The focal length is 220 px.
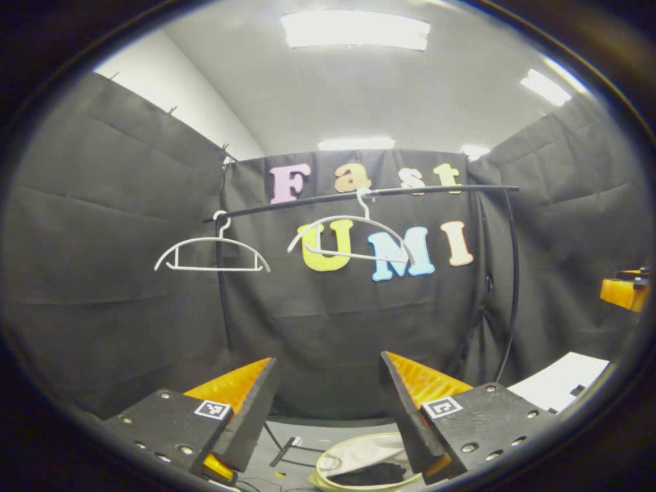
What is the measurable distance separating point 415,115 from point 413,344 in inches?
109.35

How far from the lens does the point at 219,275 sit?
121.3 cm

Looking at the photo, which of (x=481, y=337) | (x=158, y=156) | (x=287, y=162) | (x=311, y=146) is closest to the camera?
(x=158, y=156)

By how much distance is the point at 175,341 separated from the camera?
764mm

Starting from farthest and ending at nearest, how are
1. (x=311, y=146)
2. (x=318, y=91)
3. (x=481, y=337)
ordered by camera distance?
(x=311, y=146) > (x=318, y=91) > (x=481, y=337)

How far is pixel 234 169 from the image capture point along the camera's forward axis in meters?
1.499

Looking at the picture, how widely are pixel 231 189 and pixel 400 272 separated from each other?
132.3 centimetres

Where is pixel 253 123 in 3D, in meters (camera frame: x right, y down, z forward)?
(-0.958, -1.823, 2.312)

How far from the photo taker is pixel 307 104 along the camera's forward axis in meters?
2.086

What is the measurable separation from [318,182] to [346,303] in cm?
91.5

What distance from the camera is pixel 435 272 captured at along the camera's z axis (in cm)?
120.0

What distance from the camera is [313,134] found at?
2.634 meters

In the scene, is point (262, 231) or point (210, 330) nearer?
point (210, 330)

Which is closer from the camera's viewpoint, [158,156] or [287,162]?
[158,156]

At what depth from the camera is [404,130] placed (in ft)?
7.956

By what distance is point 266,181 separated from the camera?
4.826 feet

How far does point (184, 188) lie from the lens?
105.1 cm

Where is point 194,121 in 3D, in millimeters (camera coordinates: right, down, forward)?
(-1142, -1222, 1322)

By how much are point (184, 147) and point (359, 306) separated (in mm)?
1575

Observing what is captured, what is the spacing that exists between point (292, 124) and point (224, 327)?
270.1 centimetres

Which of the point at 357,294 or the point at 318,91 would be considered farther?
the point at 318,91

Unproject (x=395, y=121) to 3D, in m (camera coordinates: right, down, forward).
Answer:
(0.876, -1.811, 2.287)

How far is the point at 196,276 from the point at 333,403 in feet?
3.826
